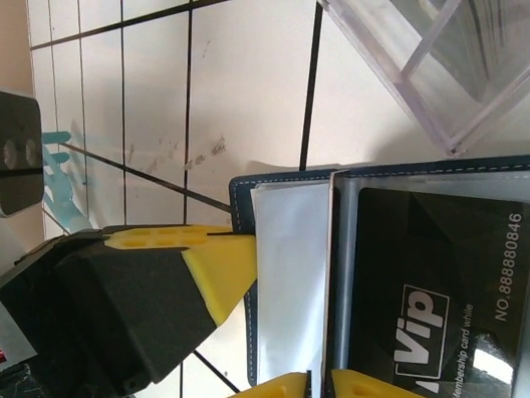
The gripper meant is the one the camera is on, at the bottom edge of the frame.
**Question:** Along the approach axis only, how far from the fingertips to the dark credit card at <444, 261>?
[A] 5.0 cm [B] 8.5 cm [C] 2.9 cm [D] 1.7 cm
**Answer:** C

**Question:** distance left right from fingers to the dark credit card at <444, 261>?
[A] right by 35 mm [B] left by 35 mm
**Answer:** A

